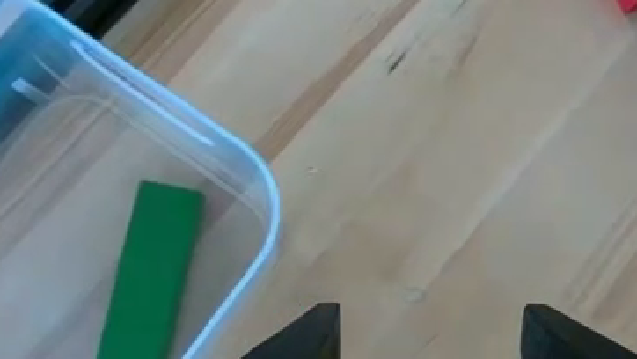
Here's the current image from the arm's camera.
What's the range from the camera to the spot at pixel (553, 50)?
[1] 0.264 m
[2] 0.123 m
[1] 0.264 m
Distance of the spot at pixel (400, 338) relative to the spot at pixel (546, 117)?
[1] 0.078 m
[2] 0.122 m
[2] 0.122 m
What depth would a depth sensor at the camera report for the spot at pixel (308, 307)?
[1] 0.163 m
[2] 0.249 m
[2] 0.249 m
